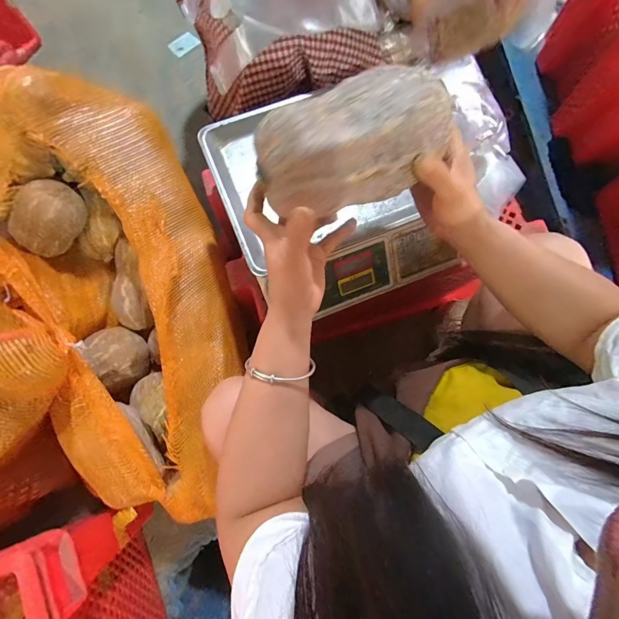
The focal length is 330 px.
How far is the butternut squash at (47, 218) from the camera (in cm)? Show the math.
Endpoints: (7, 219), (87, 219)
Real size ~ 14.3 cm
Apparent size = 87 - 7 = 80 px
Depth = focal length * real size / apparent size = 330 * 14.3 / 80 = 59.0 cm
